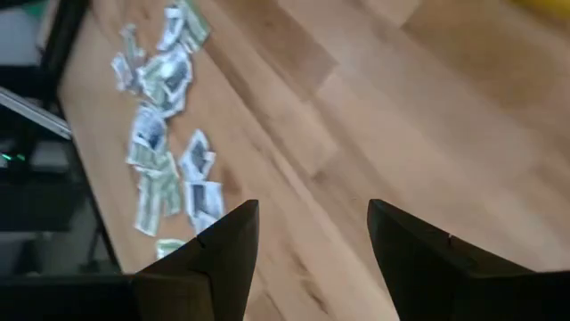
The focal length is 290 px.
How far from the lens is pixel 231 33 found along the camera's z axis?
0.292 metres

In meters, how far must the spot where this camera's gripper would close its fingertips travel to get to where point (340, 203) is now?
0.117

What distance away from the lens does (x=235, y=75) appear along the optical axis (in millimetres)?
287

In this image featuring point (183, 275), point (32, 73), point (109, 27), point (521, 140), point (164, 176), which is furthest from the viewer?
point (32, 73)

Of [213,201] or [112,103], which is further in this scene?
[112,103]

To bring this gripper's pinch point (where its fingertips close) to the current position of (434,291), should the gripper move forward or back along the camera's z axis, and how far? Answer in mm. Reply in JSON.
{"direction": "back", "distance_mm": 43}

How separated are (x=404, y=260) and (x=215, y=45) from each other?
0.961 feet

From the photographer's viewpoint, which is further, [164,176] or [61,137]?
[61,137]

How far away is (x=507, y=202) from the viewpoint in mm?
163

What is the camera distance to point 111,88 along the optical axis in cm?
43.4

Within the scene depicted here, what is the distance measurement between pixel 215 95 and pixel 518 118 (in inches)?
10.02

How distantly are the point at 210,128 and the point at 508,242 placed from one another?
26.6 cm

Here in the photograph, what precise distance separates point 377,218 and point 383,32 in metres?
0.160

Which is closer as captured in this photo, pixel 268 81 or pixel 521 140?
pixel 521 140

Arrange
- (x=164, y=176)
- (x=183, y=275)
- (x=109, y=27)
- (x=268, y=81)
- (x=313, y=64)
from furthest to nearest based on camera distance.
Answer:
1. (x=109, y=27)
2. (x=164, y=176)
3. (x=268, y=81)
4. (x=313, y=64)
5. (x=183, y=275)

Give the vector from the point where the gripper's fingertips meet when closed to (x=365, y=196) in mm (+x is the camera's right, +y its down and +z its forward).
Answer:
(45, 8, 101)

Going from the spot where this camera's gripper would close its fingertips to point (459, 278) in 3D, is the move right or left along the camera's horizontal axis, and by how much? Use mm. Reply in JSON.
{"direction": "right", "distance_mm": 23}

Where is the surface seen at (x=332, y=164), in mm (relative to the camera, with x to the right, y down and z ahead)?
(33, 3, 226)

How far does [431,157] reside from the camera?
18.6cm

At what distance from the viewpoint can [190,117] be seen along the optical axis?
326mm

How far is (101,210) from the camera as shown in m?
0.446

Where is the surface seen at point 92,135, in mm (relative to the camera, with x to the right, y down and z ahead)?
(-325, -41, 470)

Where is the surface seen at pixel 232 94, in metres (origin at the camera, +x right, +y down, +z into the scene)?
(-0.057, -0.066, 0.289)

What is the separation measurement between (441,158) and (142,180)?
33.5cm

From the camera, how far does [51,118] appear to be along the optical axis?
519mm

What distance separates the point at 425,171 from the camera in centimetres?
18.8
